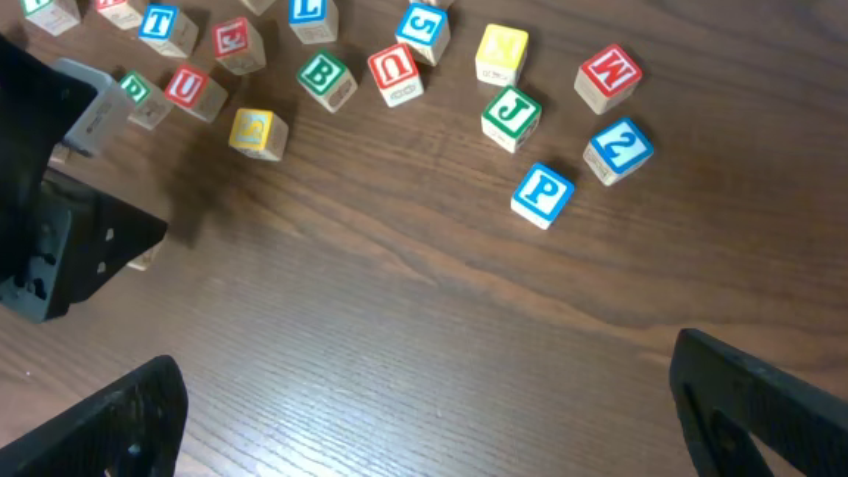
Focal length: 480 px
1. Working right-to-left across the frame, which of the yellow block seen at (501, 52) and the yellow-faced cube seen at (259, 130) gets handled last, the yellow-faced cube seen at (259, 130) or the yellow block seen at (501, 52)?
1: the yellow-faced cube
2: the yellow block
1: the yellow-faced cube
2. In a frame centered on the yellow block seen at (501, 52) with image x pointing right, is the x coordinate of the yellow-faced cube seen at (259, 130) positive or negative?
1: negative
2: positive
1: negative
